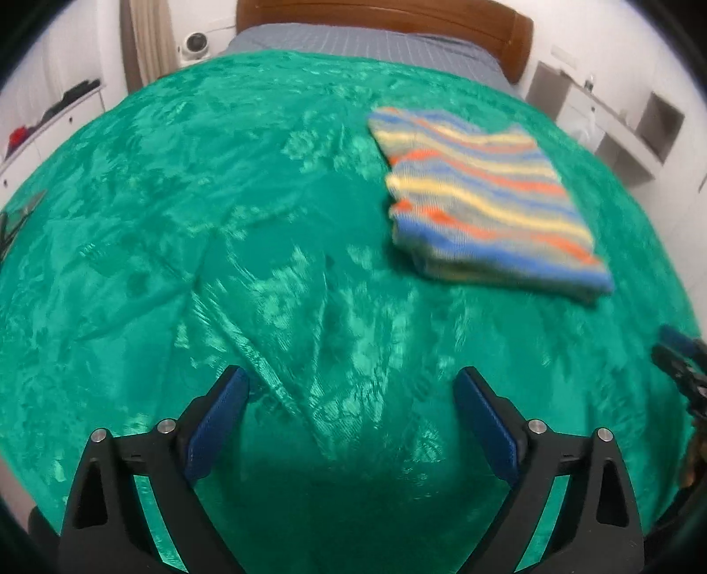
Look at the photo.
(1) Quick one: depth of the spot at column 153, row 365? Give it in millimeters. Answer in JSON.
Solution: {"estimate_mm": 95}
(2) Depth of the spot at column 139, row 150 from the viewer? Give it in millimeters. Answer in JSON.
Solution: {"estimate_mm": 198}
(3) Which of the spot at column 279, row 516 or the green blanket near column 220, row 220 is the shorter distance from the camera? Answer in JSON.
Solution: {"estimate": "spot at column 279, row 516"}
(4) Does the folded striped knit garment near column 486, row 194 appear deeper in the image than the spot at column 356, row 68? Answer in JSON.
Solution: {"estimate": false}
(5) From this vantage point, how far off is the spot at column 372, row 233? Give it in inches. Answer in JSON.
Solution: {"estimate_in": 6}
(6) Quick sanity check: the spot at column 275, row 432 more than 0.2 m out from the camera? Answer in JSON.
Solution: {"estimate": false}
